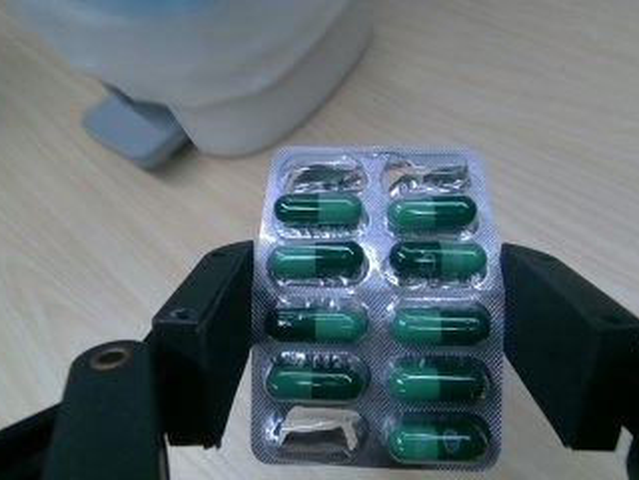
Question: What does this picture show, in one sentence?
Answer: A silver blister pack of two-tone green capsules is held between two black gripper fingers over a pale wooden surface.

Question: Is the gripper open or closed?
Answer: Partly open, closed around an object

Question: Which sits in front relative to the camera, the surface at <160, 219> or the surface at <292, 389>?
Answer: the surface at <292, 389>

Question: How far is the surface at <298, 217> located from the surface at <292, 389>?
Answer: about 3.4cm

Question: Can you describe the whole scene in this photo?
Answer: A black gripper holds a silver blister pack of green capsules above a light wood-grain surface, with a few of the pockets already emptied. Behind it, at the top left, is the lower part of a white container with a grey tab, possibly a pedal, sticking out at its base.

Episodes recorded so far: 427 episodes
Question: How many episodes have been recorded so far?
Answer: 427 episodes

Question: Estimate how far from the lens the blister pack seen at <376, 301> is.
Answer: about 8.5cm

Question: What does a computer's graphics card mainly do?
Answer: It processes and renders the images shown on the screen.

